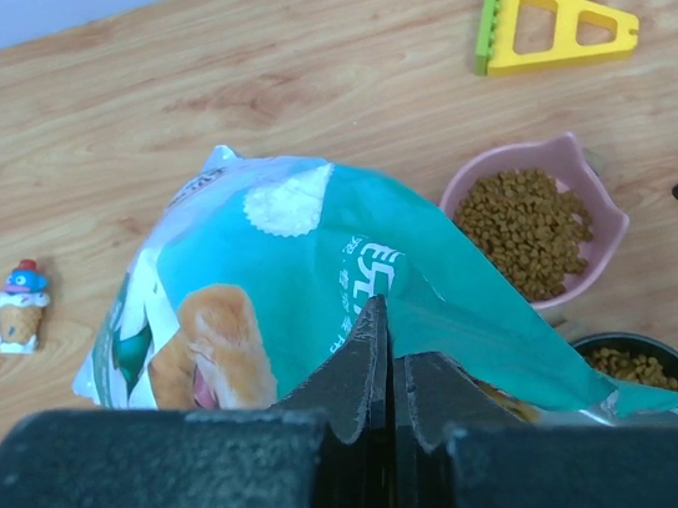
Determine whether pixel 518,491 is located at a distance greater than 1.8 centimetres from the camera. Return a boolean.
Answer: true
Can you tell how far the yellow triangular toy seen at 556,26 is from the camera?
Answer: The depth of the yellow triangular toy seen at 556,26 is 46.7 centimetres.
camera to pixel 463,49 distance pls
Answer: Pixel 463,49 appears at a camera distance of 48.4 centimetres.
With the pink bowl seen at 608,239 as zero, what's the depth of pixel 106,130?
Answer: Relative to the pink bowl seen at 608,239, pixel 106,130 is further back by 18.3 centimetres.
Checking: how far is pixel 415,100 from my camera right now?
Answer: From where the picture was taken, pixel 415,100 is about 48.1 centimetres away.
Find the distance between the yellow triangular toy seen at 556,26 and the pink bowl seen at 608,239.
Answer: The estimated distance from the pink bowl seen at 608,239 to the yellow triangular toy seen at 556,26 is 22.2 centimetres.
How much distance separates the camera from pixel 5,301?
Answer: The estimated depth of pixel 5,301 from the camera is 47.5 centimetres.
